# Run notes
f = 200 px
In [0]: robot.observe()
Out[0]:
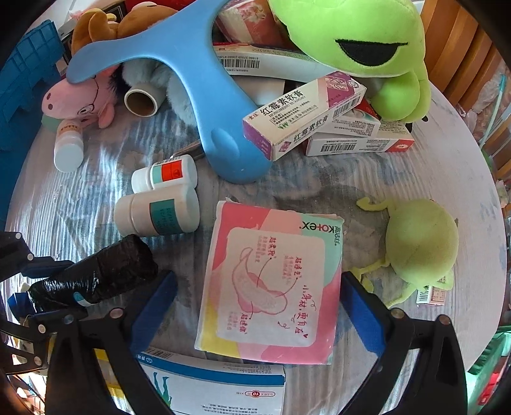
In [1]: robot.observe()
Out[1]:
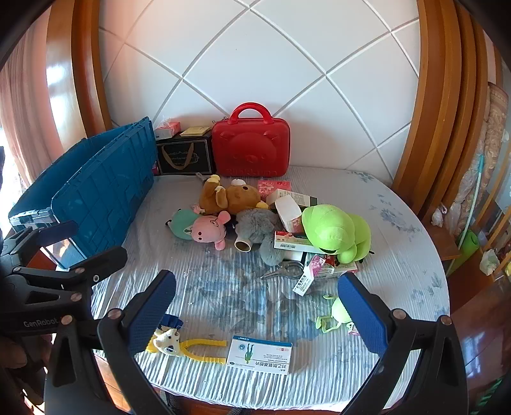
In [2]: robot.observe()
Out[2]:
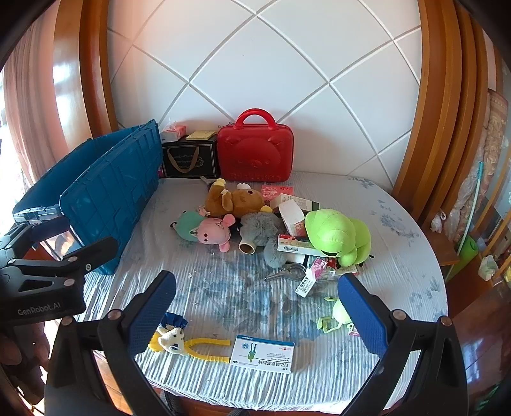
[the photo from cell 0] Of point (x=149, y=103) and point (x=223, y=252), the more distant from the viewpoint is point (x=149, y=103).
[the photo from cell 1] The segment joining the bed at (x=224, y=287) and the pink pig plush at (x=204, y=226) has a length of 16 centimeters.
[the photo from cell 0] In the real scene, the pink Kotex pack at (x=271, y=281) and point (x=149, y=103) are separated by 23 centimeters, point to point.
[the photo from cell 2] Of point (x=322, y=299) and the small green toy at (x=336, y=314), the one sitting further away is point (x=322, y=299).
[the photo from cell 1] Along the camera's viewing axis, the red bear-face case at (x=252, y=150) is 69 centimeters out.
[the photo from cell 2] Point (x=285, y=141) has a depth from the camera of 68 centimeters.
